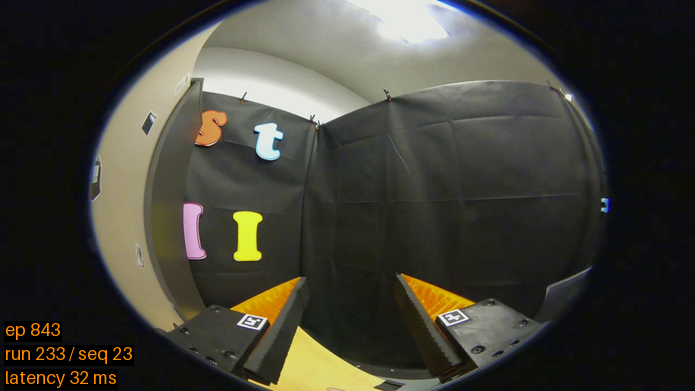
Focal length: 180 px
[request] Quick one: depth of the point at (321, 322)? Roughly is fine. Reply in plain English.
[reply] I'd estimate 82 cm.
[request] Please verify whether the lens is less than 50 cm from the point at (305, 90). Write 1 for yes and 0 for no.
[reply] 0
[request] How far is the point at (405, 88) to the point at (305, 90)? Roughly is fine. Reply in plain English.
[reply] Looks like 124 cm.
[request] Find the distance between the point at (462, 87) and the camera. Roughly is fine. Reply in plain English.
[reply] Depth: 50 cm.
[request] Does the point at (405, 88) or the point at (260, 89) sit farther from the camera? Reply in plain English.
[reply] The point at (405, 88) is the farther one.
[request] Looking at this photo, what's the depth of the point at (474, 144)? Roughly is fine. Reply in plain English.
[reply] It's roughly 49 cm from the lens.
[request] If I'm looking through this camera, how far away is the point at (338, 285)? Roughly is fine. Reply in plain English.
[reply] About 79 cm.
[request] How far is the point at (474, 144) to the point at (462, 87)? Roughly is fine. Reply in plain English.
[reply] 35 cm or so.
